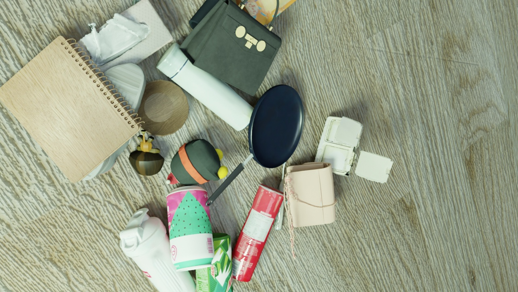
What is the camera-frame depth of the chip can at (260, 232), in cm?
90.7
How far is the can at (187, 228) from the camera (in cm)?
78.5
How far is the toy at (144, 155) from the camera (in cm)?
76.8
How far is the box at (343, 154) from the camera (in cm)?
90.0
